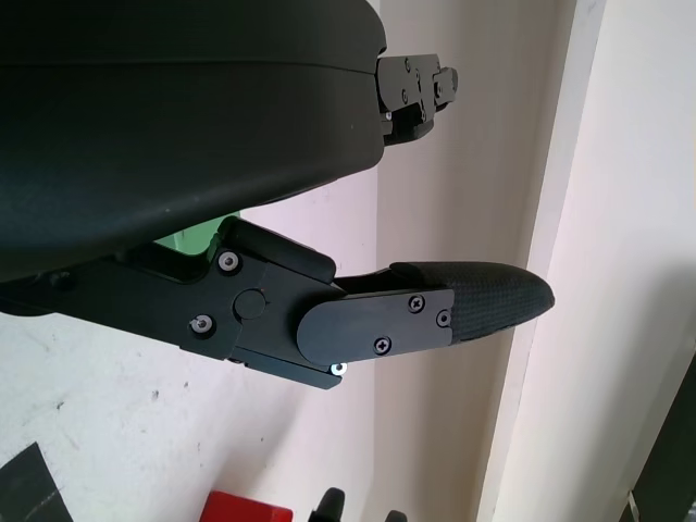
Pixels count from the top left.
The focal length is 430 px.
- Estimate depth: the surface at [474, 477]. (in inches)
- Around 27.3 in.
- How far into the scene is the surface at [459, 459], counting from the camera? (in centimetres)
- Around 68.7 cm.
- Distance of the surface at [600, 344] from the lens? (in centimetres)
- Around 55.0 cm.
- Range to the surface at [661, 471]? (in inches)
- Around 22.3 in.
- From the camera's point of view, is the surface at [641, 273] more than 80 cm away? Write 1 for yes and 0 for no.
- 0
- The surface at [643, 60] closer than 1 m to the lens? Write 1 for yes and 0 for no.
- 1
